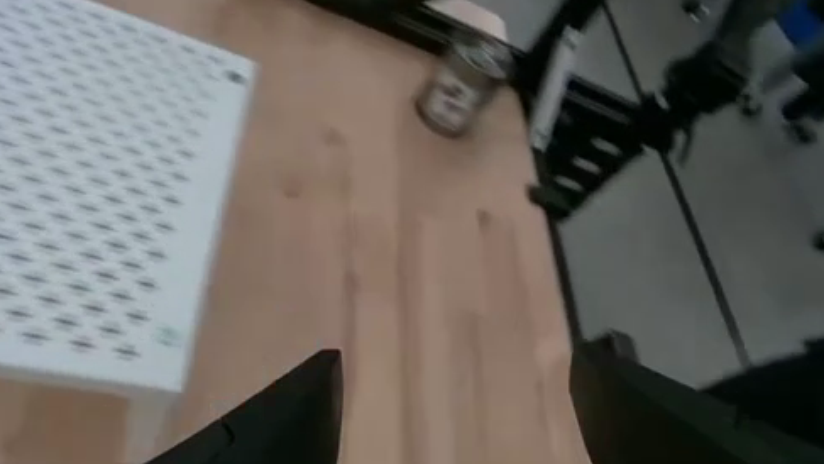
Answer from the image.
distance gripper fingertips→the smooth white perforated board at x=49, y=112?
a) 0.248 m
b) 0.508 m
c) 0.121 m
a
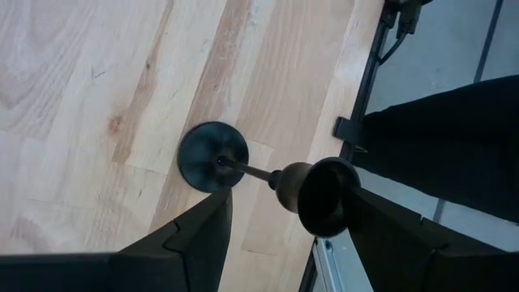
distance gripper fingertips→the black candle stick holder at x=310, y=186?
0.012 m
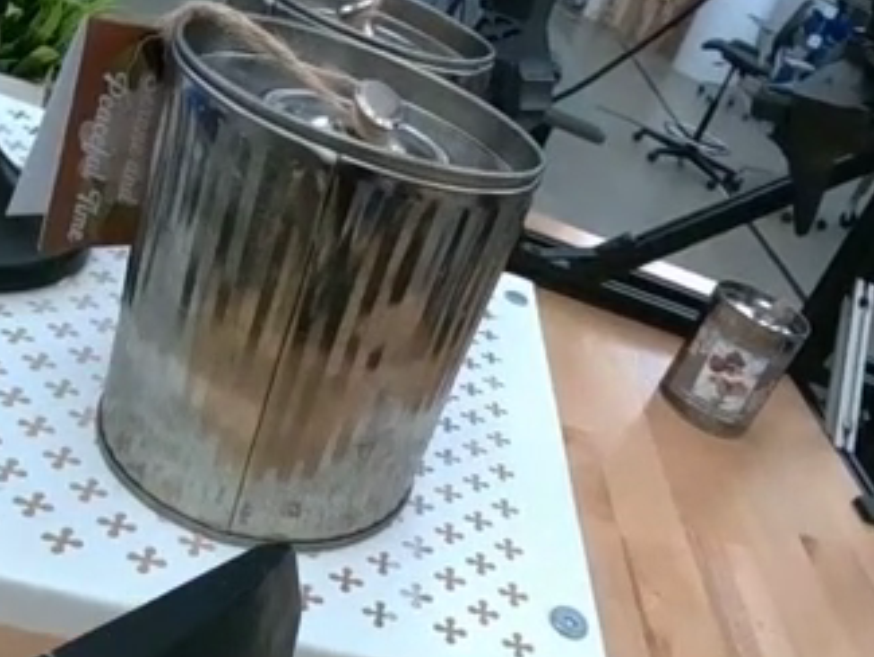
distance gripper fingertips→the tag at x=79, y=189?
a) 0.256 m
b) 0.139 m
b
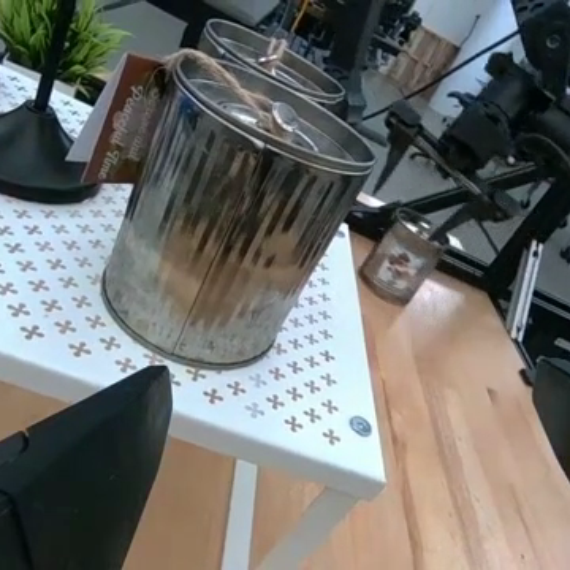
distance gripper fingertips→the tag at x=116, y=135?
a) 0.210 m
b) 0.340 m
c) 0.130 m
c
